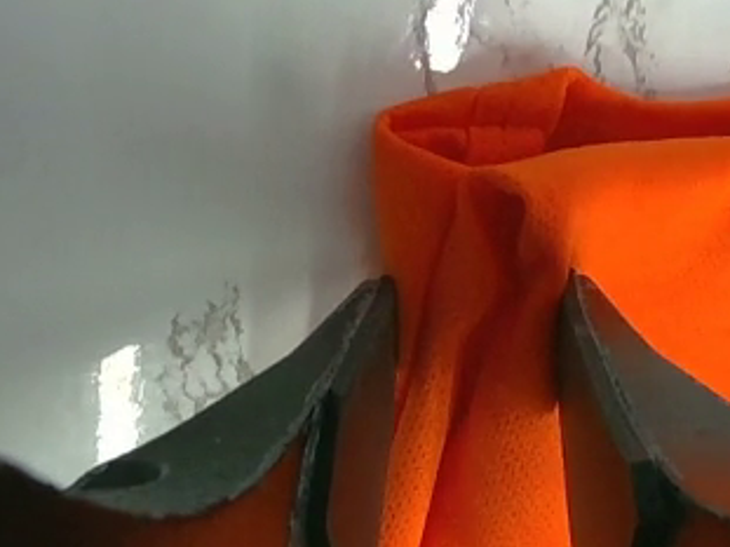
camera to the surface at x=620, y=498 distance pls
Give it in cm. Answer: 7.8 centimeters, roughly.
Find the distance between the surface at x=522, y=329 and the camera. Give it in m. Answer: Roughly 0.143 meters from the viewpoint.
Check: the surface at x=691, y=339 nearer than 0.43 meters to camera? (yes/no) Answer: yes
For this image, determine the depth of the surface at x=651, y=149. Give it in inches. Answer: Its depth is about 6.1 inches.
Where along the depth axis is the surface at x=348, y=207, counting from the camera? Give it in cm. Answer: 15.5 centimeters or so.
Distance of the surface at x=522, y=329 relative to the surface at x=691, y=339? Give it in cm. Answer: Just about 5.6 centimeters.
